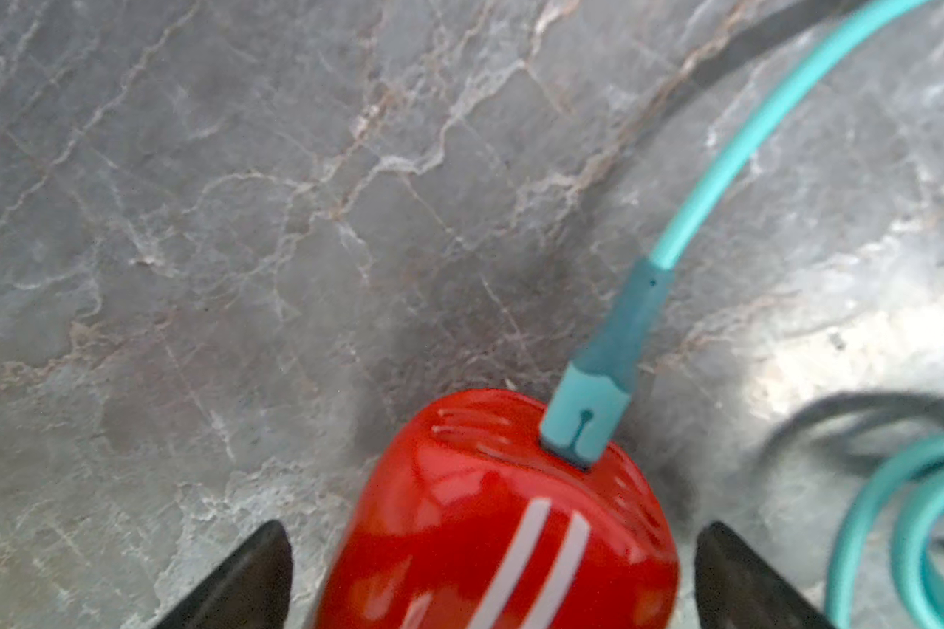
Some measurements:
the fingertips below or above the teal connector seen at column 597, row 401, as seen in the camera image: below
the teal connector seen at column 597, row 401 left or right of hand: right
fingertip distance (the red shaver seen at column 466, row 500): 0.028 meters
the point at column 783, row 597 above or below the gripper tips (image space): below
